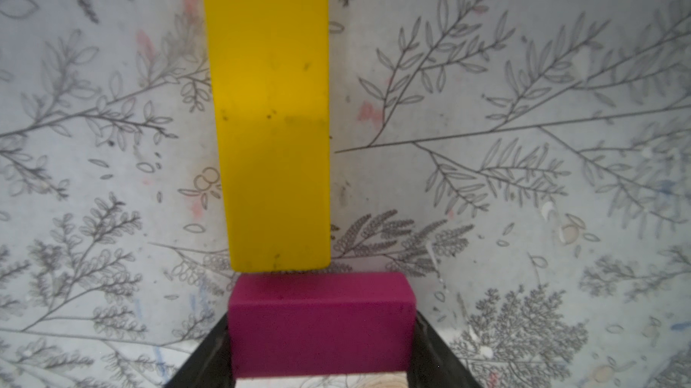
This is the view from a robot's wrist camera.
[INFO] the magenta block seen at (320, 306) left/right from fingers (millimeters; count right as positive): -1
